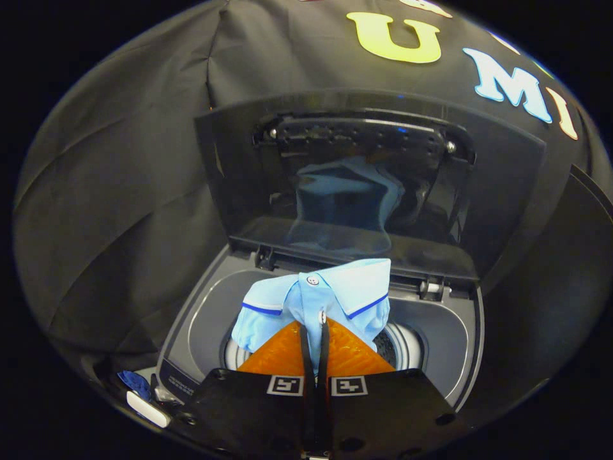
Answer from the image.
Ranking the grey top-loading washing machine at (205, 319) and pixel (188, 332) by distance from the camera, which comes out farther?
grey top-loading washing machine at (205, 319)
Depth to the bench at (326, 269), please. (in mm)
Not visible.
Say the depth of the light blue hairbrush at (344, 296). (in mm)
Not visible.
